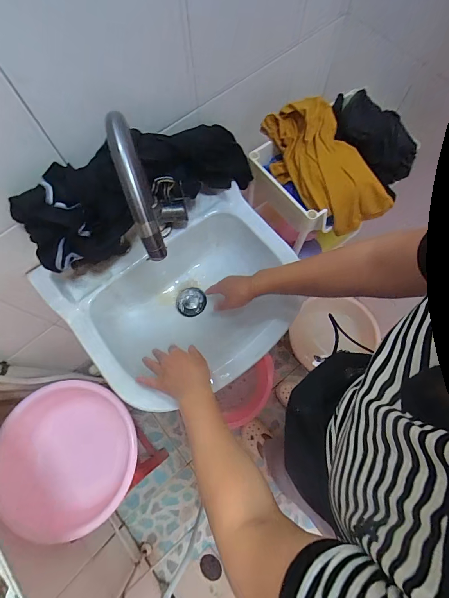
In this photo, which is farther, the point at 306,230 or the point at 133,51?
the point at 306,230

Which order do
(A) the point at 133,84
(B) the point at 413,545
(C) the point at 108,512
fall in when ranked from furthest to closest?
(C) the point at 108,512, (A) the point at 133,84, (B) the point at 413,545

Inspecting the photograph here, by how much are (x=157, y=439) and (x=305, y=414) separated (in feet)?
3.37

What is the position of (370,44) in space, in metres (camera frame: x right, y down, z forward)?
(0.386, -0.675, 0.827)

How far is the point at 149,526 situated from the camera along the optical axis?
1251 millimetres

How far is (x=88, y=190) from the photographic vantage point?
471 millimetres

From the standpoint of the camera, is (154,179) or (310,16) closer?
(154,179)

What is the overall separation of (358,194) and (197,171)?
0.34 m

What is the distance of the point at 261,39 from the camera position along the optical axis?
0.57 m

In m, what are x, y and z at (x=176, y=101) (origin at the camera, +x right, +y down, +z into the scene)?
(-0.084, -0.347, 0.547)

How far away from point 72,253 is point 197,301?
32.8 centimetres

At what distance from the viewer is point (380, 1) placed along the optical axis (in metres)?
0.78

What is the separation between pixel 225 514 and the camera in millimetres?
310

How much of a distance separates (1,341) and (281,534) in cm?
72.3

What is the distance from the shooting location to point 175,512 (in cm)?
125.7

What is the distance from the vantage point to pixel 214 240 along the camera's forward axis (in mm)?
732

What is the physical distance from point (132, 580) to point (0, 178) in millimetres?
1286

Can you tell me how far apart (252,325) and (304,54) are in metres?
0.64

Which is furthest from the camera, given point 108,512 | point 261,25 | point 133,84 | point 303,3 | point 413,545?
point 108,512

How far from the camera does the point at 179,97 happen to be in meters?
0.54

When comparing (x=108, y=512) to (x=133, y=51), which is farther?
(x=108, y=512)

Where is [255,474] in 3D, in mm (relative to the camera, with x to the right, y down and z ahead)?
(34, 195, 347)

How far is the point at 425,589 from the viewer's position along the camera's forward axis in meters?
0.14
